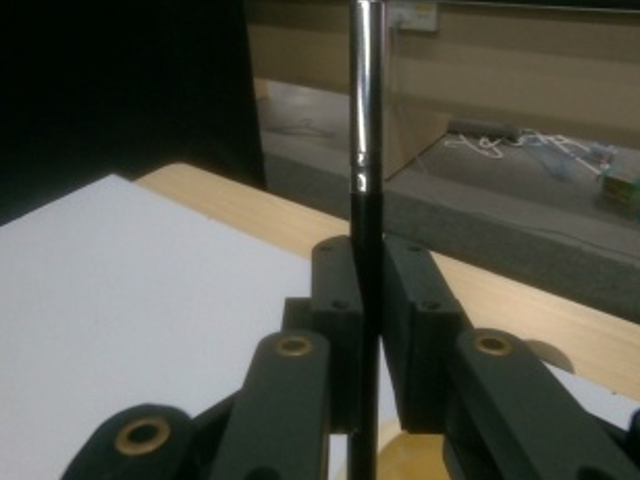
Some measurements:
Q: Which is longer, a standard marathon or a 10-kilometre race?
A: A standard marathon is longer, at about 42.2 kilometres.
Q: Please compute the straight-line distance between pixel x=237, y=65 and the stick at x=362, y=252.
A: ~132.3 cm
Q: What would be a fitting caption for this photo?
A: A black robotic gripper holds a slim rod upright over a table.
Q: Along the viewing direction, how far away is pixel x=59, y=418?
A: ~31.1 cm
Q: please estimate depth for the stick at x=362, y=252
A: ~9.8 cm
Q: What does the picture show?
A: A dark gripper clasps a thin black and silver rod above a wooden table partly covered by a white sheet, with white cables on a grey floor behind it.
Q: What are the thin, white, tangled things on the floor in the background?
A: Cables or cords
